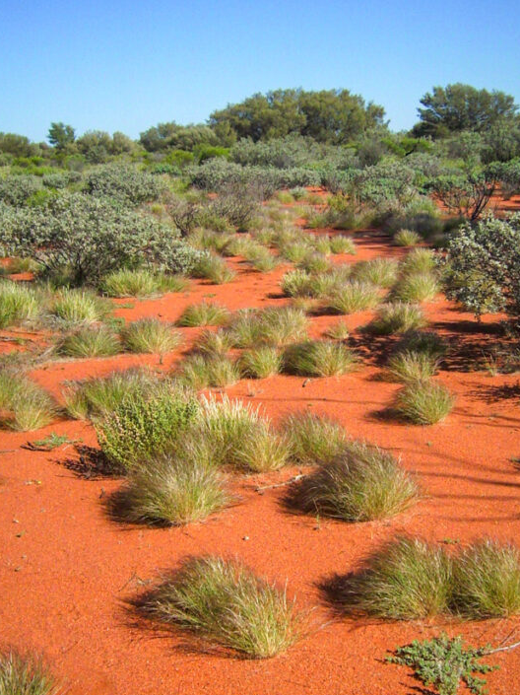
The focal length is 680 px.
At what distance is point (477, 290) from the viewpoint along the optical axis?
27.7ft

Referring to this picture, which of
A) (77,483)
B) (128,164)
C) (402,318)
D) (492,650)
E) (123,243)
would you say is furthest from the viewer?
(128,164)

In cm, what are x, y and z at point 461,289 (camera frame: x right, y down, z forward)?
(262, -75, 874)

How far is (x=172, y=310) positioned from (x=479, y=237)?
6.01 metres

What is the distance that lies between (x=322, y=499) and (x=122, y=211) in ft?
35.9

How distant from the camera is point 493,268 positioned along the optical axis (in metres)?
8.42

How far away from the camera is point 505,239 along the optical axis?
8.18 m

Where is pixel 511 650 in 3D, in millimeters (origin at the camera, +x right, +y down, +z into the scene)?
(1290, 1551, 3359)

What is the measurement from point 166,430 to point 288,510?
4.99ft

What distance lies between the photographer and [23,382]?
26.4ft

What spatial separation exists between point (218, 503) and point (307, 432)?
4.18ft

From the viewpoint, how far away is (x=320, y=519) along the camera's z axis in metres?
5.03

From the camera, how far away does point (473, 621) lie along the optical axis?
3.62 metres

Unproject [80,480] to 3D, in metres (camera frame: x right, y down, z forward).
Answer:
(-1.59, 1.18, 6.11)

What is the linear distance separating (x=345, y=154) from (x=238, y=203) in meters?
22.4

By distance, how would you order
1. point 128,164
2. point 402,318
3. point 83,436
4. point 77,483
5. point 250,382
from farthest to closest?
point 128,164 → point 402,318 → point 250,382 → point 83,436 → point 77,483

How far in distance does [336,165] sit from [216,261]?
22.9 m

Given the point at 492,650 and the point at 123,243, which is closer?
the point at 492,650

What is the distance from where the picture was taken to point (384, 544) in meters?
4.27

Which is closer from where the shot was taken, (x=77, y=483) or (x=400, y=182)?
(x=77, y=483)

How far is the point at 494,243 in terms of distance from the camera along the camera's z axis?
839cm

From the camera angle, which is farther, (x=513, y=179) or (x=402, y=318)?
(x=513, y=179)

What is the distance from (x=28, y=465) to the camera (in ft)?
21.2
